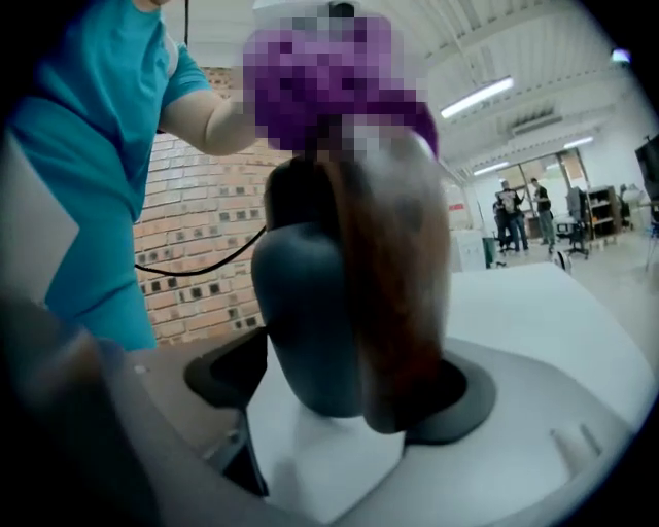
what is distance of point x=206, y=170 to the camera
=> Approx. 22.3 in.
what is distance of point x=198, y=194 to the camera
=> Approx. 21.5 in.
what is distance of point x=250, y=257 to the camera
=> Approx. 26.0 in.
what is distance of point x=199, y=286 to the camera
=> Approx. 20.8 in.
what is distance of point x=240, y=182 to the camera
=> Approx. 25.9 in.
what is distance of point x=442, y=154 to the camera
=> Approx. 125.3 in.
